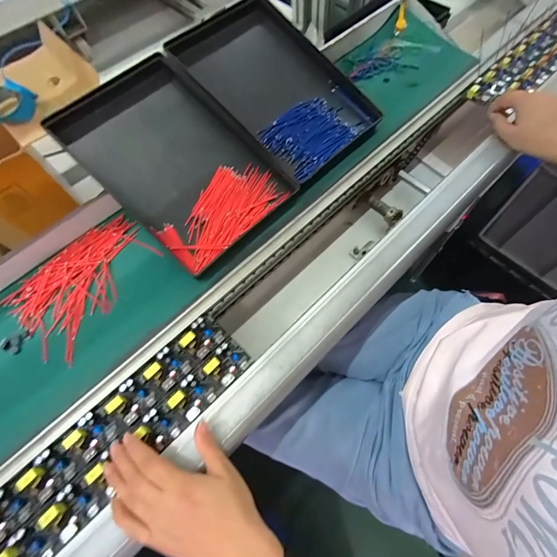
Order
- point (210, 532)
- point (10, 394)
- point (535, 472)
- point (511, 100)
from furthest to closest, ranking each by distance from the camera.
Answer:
point (511, 100), point (10, 394), point (210, 532), point (535, 472)

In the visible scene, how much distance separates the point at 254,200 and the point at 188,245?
0.110 metres

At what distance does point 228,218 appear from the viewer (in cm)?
41.8

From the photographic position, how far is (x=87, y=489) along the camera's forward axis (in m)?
0.308

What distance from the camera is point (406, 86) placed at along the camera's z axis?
551mm

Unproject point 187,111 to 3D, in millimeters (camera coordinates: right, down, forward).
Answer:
(-128, -236, 462)

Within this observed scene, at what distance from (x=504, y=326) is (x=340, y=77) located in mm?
438

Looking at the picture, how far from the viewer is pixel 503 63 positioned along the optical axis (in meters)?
0.570

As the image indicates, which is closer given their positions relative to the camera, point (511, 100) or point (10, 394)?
point (10, 394)

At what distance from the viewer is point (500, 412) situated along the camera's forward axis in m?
0.240

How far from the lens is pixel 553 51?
1.888 ft

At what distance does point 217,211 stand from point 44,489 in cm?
36.6

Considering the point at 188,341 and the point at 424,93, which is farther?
the point at 424,93

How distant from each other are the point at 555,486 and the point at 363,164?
0.437 metres

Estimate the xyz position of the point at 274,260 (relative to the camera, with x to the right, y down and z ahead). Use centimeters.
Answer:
(-0.4, -2.2, 42.6)

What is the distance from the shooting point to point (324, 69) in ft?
1.682

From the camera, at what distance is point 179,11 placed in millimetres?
844

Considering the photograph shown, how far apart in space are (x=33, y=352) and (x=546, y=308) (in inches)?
21.95

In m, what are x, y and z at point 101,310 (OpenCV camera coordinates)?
(-0.222, 0.043, 0.392)

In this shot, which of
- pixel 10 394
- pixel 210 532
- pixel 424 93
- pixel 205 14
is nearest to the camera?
pixel 210 532

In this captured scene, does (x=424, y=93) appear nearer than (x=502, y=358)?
No

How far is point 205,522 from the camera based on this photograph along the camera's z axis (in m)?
0.258

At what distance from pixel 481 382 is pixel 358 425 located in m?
0.212
